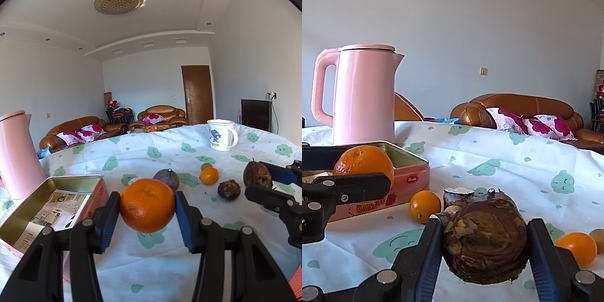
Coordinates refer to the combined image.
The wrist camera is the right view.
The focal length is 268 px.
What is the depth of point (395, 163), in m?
0.435
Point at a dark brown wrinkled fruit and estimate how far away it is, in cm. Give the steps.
Pixel: (485, 240)
Endpoints: (444, 237), (527, 237)
Size in the image = 527 - 444 = 83 px
Physical size ≈ 3.4 cm
Distance = focal length * physical size / size in the image = 268 * 3.4 / 83 = 11.0 cm
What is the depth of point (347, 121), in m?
0.478
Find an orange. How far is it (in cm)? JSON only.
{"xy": [363, 165], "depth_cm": 16.8}
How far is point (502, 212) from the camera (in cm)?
11.1
